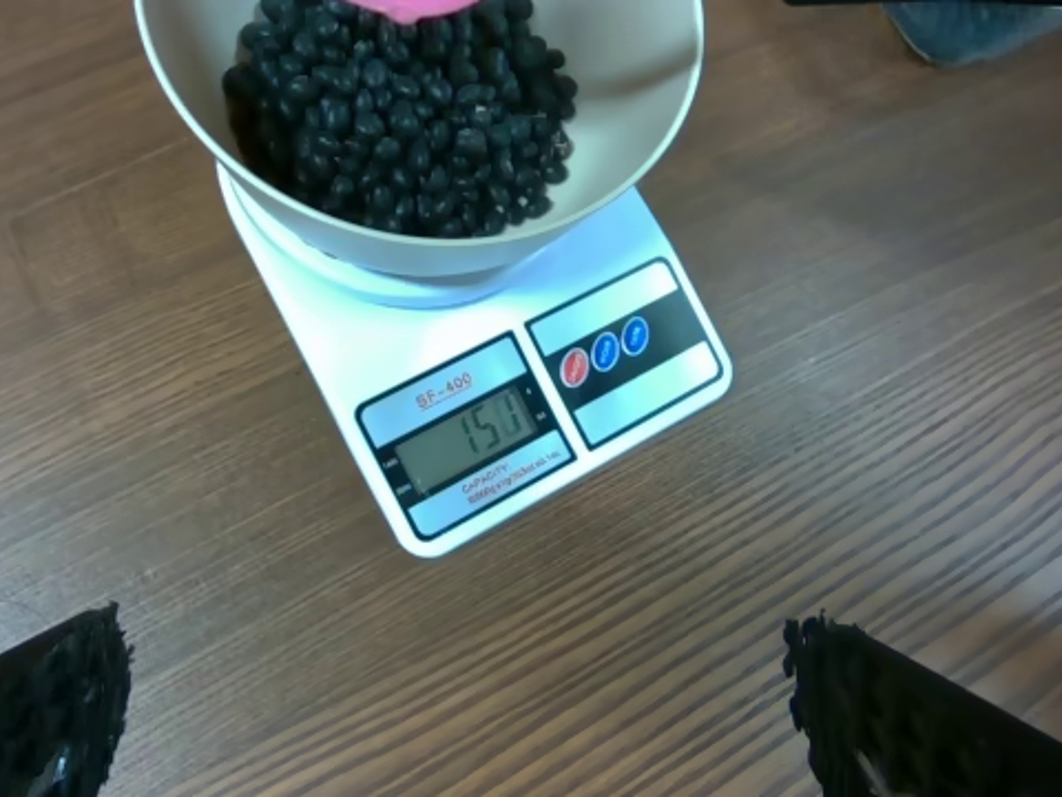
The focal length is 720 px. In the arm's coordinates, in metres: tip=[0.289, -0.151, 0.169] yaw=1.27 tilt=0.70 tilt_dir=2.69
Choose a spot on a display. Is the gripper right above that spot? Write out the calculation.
Display: pixel (492, 423)
Going straight down, the gripper lands at: (415, 602)
Gap right in the picture ~ 0.026 m
Gap up in the picture ~ 0.066 m
Picture right, in the arm's axes = (cos(yaw), sin(yaw)) = (cos(1.27), sin(1.27)) = (0.296, 0.955)
Picture up, in the arm's axes = (-sin(yaw), cos(yaw)) = (-0.955, 0.296)
Move = gap right * picture right + gap up * picture up = 0.026 * (0.296, 0.955) + 0.066 * (-0.955, 0.296) = (-0.055, 0.044) m
New position = tip + move = (0.289, -0.151) + (-0.055, 0.044) = (0.234, -0.107) m
Distance to move = sqrt((-0.055)**2 + 0.044**2) = 0.070 m
Lined up (within 0.02 m)? 0.070 >= 0.02, so no
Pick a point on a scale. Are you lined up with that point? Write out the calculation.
Scale: pixel (503, 375)
Going straight down, the gripper lands at: (415, 602)
Gap right in the picture ~ 0.030 m
Gap up in the picture ~ 0.084 m
Picture right, in the arm's axes = (cos(yaw), sin(yaw)) = (cos(1.27), sin(1.27)) = (0.296, 0.955)
Picture up, in the arm's axes = (-sin(yaw), cos(yaw)) = (-0.955, 0.296)
Move = gap right * picture right + gap up * picture up = 0.030 * (0.296, 0.955) + 0.084 * (-0.955, 0.296) = (-0.071, 0.054) m
New position = tip + move = (0.289, -0.151) + (-0.071, 0.054) = (0.218, -0.097) m
Distance to move = sqrt((-0.071)**2 + 0.054**2) = 0.089 m
Lined up (within 0.02 m)? 0.089 >= 0.02, so no
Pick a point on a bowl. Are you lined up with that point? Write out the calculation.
Bowl: pixel (631, 43)
Going straight down, the gripper lands at: (415, 602)
Gap right in the picture ~ 0.067 m
Gap up in the picture ~ 0.192 m
Picture right, in the arm's axes = (cos(yaw), sin(yaw)) = (cos(1.27), sin(1.27)) = (0.296, 0.955)
Picture up, in the arm's axes = (-sin(yaw), cos(yaw)) = (-0.955, 0.296)
Move = gap right * picture right + gap up * picture up = 0.067 * (0.296, 0.955) + 0.192 * (-0.955, 0.296) = (-0.164, 0.121) m
New position = tip + move = (0.289, -0.151) + (-0.164, 0.121) = (0.125, -0.030) m
Distance to move = sqrt((-0.164)**2 + 0.121**2) = 0.204 m
Lined up (within 0.02 m)? 0.204 >= 0.02, so no
